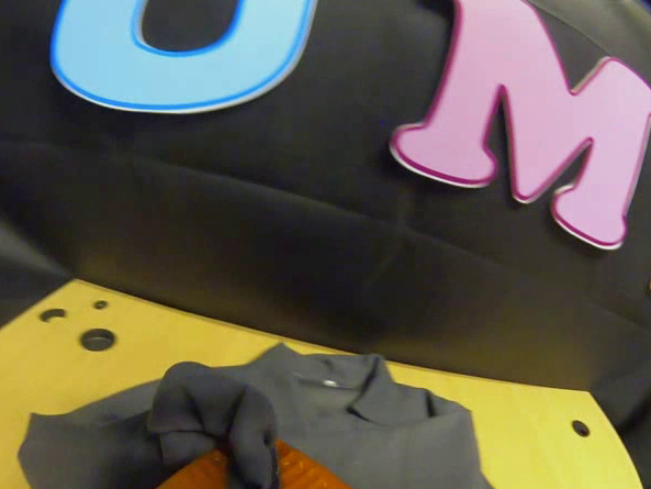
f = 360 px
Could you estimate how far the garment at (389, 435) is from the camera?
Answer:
13.4 inches, roughly.
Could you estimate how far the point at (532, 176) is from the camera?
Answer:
13.5 inches, roughly.
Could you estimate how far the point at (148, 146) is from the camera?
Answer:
13.7 inches, roughly.
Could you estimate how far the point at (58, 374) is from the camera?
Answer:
12.1 inches, roughly.
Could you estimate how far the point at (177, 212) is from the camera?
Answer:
15.4 inches, roughly.
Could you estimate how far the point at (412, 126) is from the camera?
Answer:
13.1 inches, roughly.
